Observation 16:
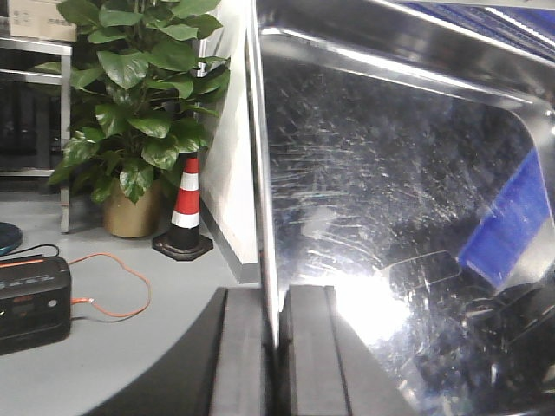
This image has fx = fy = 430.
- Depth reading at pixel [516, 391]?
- Pixel [516, 391] is at a depth of 21 cm.
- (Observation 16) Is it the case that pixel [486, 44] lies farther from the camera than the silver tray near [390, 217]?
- yes
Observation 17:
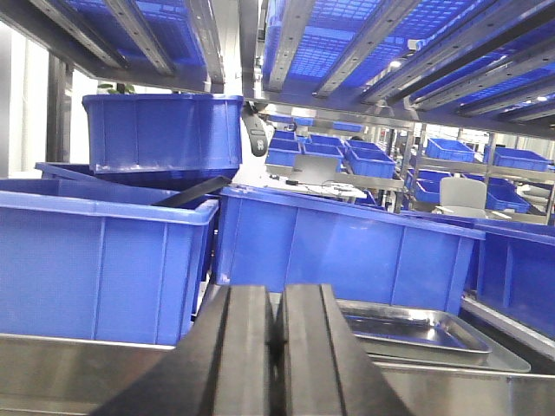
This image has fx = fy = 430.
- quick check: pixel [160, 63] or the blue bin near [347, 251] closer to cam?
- Comparing pixel [160, 63] and the blue bin near [347, 251], the smaller distance from the camera belongs to the blue bin near [347, 251].
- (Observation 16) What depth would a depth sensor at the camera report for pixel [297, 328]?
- The distance from the camera to pixel [297, 328] is 9 cm.
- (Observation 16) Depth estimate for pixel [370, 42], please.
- From the lens, pixel [370, 42] is about 24 cm away.
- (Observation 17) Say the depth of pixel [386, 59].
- From where the picture was taken, pixel [386, 59] is about 98 cm away.
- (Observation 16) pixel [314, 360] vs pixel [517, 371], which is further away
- Comparing pixel [314, 360] with pixel [517, 371], the object at greater depth is pixel [517, 371].
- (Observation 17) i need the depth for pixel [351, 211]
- From where the picture was taken, pixel [351, 211] is about 75 cm away.
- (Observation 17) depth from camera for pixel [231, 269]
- The distance between the lens and pixel [231, 269] is 75 cm.
